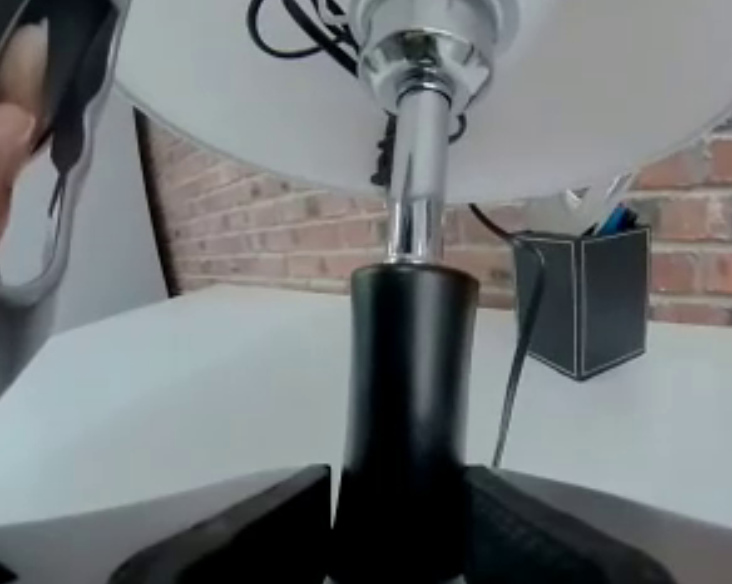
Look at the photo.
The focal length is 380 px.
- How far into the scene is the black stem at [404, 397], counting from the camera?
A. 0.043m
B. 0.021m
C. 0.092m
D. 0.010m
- C
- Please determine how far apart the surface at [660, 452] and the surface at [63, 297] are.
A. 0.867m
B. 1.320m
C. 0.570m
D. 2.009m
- B
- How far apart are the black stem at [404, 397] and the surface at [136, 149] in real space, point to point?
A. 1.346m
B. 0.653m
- A
